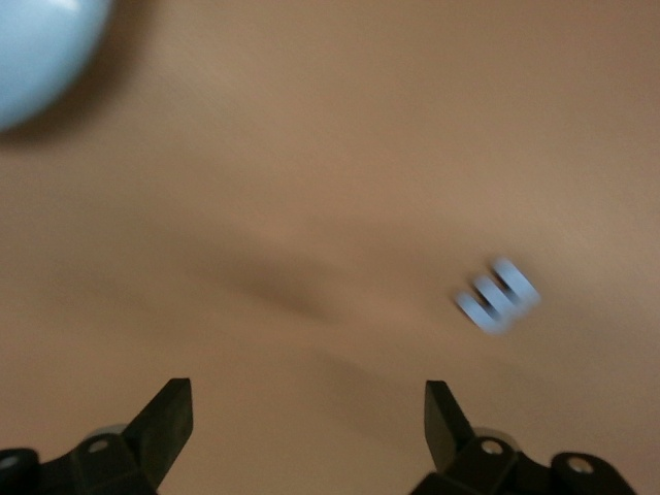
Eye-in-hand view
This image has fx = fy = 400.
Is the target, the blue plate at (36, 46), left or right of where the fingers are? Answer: left
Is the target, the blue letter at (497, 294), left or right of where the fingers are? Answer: right
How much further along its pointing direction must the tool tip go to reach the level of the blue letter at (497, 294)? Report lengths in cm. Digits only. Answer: 5.8
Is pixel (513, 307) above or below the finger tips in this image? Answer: above
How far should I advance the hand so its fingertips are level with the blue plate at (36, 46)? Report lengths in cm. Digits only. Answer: 5.2
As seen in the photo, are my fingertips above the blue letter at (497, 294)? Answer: no
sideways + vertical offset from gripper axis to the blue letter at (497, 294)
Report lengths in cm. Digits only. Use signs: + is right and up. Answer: (10.1, 3.4)
